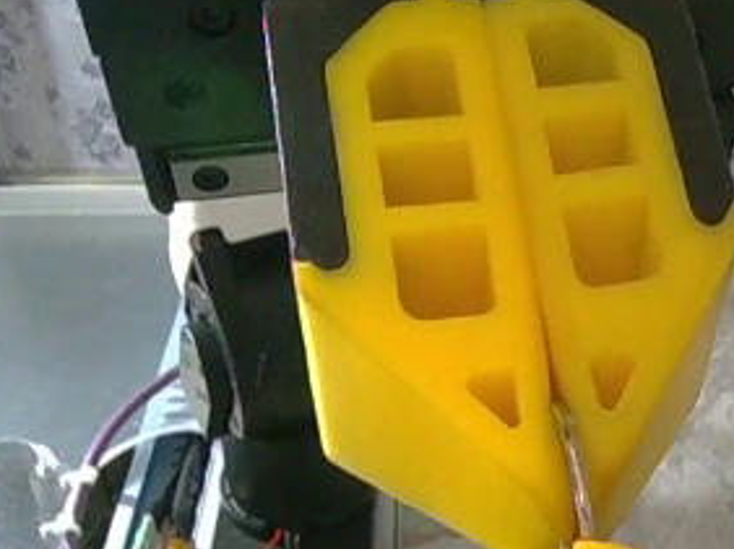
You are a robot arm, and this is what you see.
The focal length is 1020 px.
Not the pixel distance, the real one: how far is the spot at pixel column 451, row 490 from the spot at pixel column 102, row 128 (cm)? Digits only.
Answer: 67.8
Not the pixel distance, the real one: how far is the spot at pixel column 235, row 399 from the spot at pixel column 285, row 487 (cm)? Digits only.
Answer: 6.0
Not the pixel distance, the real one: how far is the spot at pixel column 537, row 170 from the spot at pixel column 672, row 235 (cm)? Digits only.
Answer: 1.7
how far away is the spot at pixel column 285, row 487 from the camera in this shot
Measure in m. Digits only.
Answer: 0.445
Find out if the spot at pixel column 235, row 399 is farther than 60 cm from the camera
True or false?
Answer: False.
